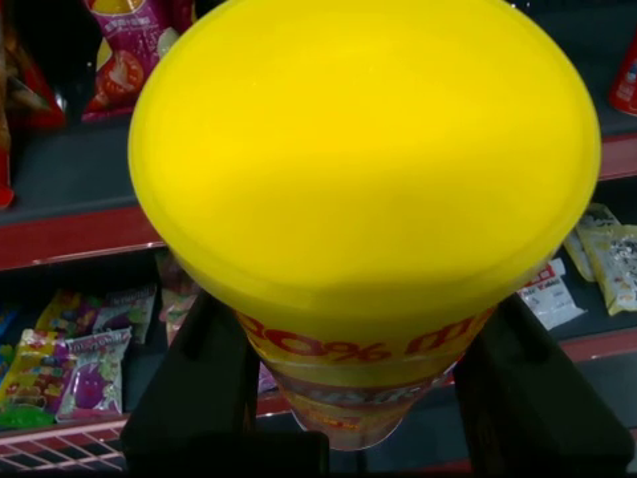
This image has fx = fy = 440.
**Depth estimate for the surface at (633, 278), please.
A. 0.16 m
B. 0.76 m
C. 0.34 m
D. 0.07 m**
B

**Estimate the distance from the camera to the surface at (603, 221).
A. 1.66 m
B. 0.85 m**
B

**Okay, the surface at (96, 152) versus the surface at (564, 39): which one's closer to the camera?
A. the surface at (96, 152)
B. the surface at (564, 39)**
A

